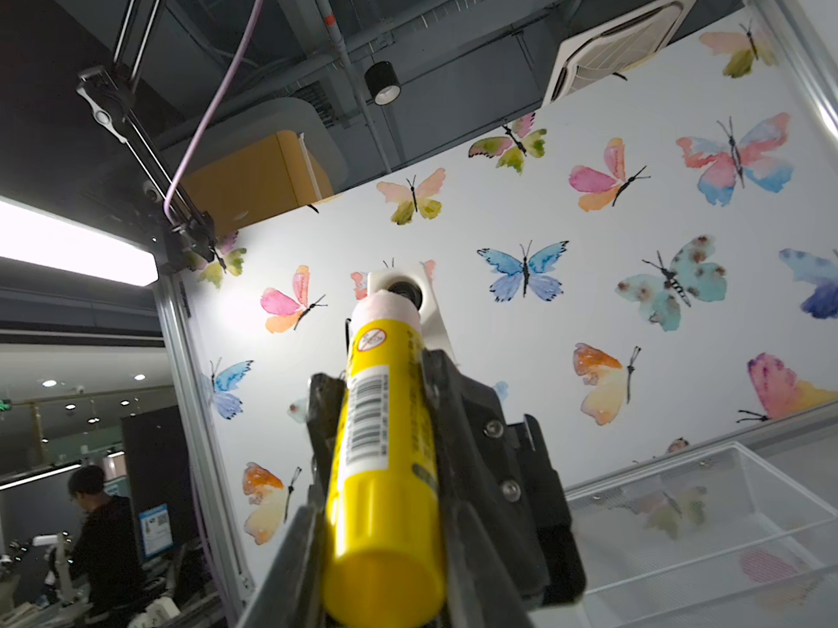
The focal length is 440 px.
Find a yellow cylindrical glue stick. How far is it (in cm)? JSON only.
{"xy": [387, 559], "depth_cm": 7.5}
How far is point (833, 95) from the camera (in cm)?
59.3
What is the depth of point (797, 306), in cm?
60.3
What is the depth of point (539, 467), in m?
0.17
